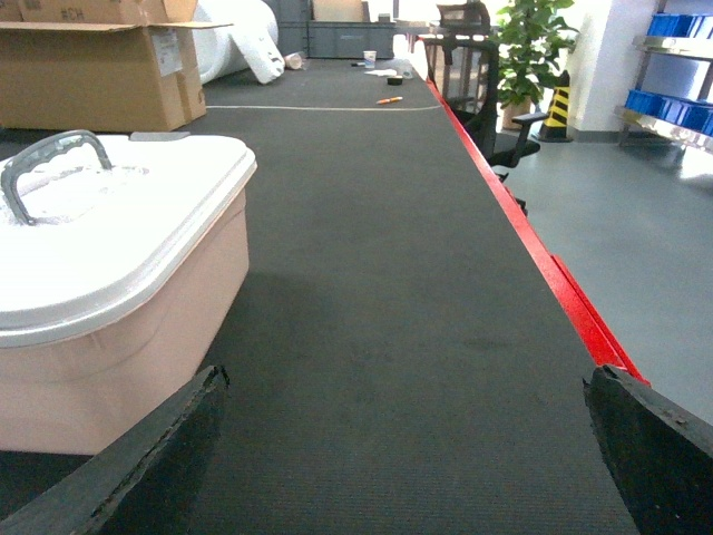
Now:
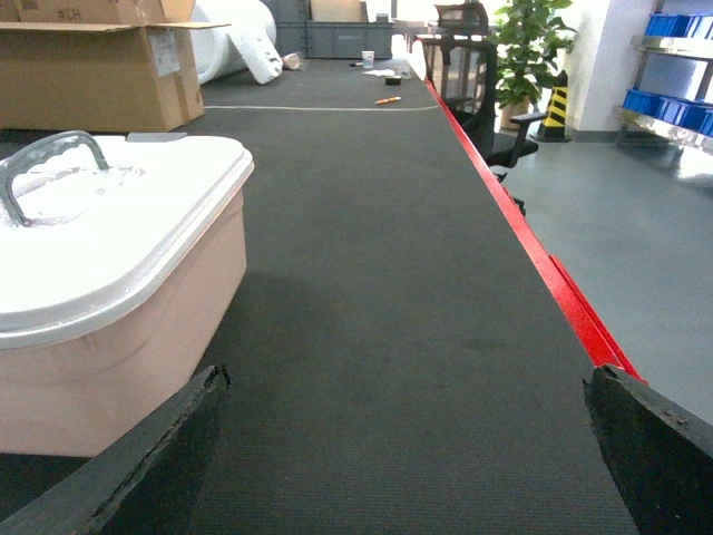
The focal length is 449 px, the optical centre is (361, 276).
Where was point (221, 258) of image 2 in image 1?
[223, 257]
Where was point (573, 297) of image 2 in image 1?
[575, 296]
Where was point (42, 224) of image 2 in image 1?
[47, 223]
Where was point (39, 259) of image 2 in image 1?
[43, 257]
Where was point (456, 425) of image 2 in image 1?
[458, 424]
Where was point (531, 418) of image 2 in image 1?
[534, 418]
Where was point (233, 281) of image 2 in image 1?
[235, 280]
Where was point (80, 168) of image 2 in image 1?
[84, 167]
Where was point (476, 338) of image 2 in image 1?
[478, 337]
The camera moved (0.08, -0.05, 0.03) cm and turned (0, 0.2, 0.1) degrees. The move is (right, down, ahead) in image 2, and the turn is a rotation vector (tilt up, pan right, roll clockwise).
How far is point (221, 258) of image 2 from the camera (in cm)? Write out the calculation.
In image 1: (223, 257)
Lens distortion: small
Without the rotation = (223, 257) rotated by (0, -0.2, -0.1) degrees = (221, 257)
Parallax in y = 257 - 258 = -1 px, too small to triangulate
Depth by eye ~ 42.6 cm
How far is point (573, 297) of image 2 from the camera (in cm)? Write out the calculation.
In image 1: (575, 296)
Lens distortion: small
Without the rotation = (575, 296) rotated by (0, -0.2, -0.1) degrees = (573, 296)
Parallax in y = 296 - 297 = -1 px, too small to triangulate
Depth by eye ~ 51.5 cm
